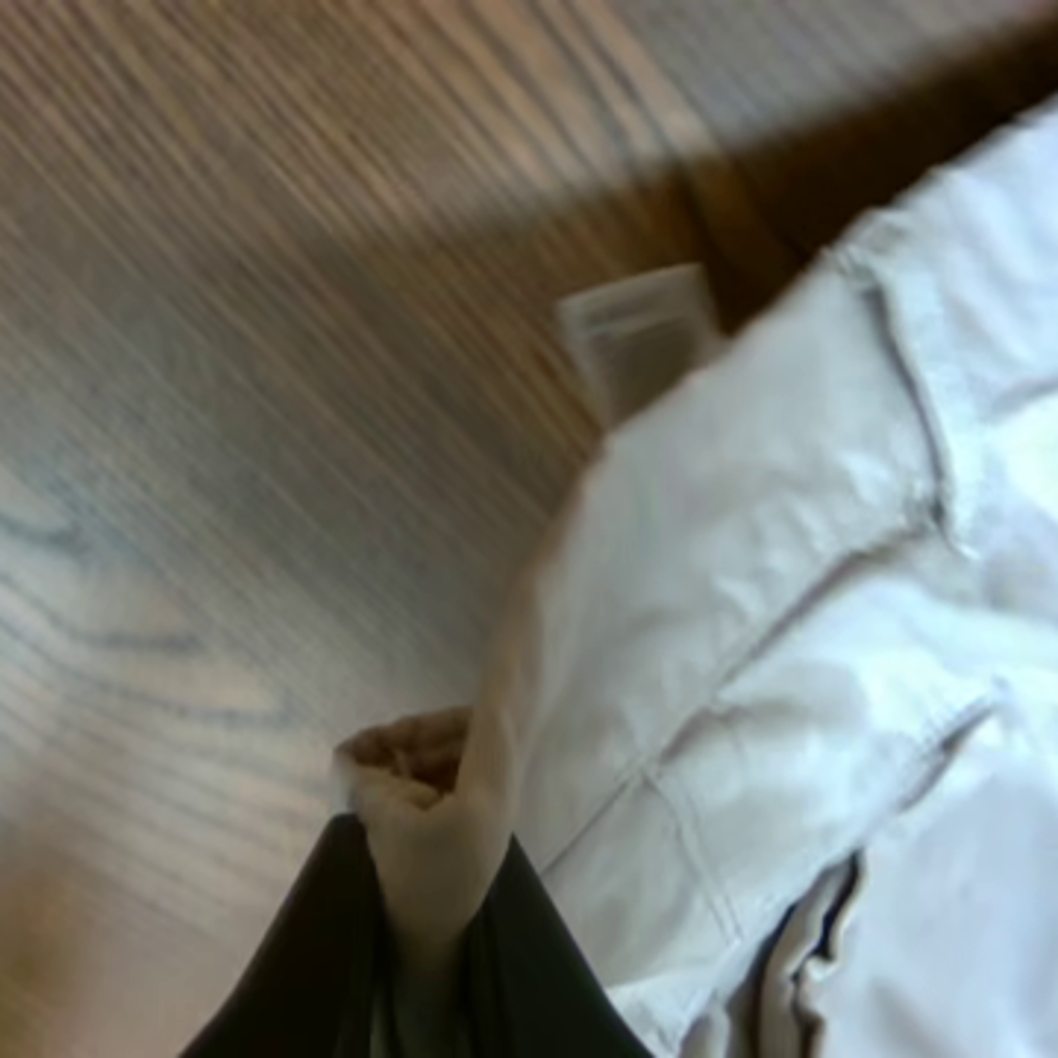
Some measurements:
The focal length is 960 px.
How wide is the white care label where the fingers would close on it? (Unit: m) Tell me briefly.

Something like 0.031 meters.

